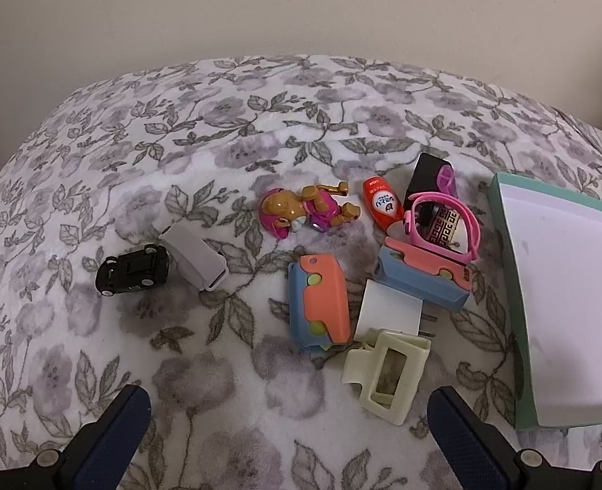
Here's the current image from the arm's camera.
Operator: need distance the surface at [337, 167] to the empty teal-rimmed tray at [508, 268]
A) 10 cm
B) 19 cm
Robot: B
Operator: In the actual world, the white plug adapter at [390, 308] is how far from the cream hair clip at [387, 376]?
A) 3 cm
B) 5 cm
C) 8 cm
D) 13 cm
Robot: B
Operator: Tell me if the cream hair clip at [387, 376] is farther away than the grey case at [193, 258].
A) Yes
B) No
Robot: B
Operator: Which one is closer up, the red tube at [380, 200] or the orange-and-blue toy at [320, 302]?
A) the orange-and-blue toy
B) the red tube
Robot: A
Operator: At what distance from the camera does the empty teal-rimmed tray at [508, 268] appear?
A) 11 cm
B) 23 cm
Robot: B
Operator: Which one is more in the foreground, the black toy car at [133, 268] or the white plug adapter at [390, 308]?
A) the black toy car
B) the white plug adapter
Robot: B
